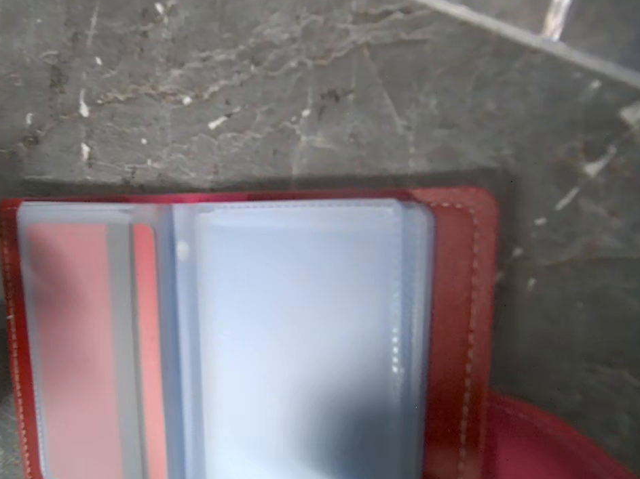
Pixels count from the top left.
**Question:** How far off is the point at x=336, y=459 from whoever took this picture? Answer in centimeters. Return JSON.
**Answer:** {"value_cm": 10.7}

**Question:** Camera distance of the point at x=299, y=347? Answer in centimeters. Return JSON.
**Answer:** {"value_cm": 10.9}

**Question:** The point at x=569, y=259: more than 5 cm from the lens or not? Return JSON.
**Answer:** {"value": true}

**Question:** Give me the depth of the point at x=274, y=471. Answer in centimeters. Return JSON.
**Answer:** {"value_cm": 11.4}

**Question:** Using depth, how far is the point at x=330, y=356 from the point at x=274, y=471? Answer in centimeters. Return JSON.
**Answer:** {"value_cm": 3.4}

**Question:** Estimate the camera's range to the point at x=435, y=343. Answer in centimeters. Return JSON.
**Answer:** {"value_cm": 10.1}

